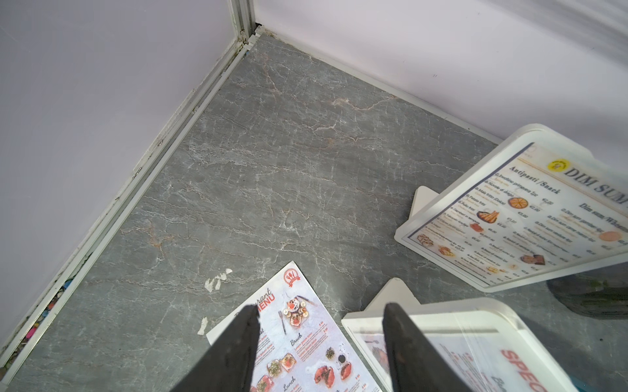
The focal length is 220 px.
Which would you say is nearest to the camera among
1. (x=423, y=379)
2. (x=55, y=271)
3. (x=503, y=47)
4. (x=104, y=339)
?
(x=423, y=379)

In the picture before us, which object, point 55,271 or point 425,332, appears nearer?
point 425,332

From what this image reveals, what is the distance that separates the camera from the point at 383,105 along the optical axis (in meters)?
0.44

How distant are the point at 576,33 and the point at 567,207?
0.901ft

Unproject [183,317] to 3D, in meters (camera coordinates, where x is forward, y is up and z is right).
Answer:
(0.289, -0.152, -0.174)

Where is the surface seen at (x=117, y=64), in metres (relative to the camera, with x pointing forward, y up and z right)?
(0.290, 0.159, -0.262)

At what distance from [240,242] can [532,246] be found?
0.37m

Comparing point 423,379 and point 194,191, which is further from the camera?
point 194,191

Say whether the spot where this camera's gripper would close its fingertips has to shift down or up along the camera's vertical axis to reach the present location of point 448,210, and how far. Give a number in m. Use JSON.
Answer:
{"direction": "up", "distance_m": 0.030}

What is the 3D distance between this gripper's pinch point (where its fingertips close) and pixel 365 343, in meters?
0.23

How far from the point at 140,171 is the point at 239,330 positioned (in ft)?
1.24

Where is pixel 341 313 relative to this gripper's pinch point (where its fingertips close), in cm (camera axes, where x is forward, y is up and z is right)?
(22.0, -11.1, 3.6)

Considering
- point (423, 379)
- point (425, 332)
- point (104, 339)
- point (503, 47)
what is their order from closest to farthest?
1. point (423, 379)
2. point (425, 332)
3. point (104, 339)
4. point (503, 47)

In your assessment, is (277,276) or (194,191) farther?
(194,191)

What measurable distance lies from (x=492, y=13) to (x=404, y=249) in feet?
1.18

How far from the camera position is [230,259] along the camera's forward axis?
0.32 meters

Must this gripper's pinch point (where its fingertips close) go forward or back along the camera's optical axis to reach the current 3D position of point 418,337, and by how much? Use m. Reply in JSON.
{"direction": "back", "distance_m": 0.022}

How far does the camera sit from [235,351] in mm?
71

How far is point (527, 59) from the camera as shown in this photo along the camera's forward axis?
35.2 cm

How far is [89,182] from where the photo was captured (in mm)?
311

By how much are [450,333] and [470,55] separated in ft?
1.37

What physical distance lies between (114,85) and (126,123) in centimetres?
5.4

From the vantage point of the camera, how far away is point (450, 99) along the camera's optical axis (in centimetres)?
44.9

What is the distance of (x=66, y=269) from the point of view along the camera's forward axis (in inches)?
11.52

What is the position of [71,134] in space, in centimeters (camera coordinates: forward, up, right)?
(27.2, 6.9, -30.3)

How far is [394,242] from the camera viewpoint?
35.6 centimetres

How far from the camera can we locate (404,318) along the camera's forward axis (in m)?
0.08
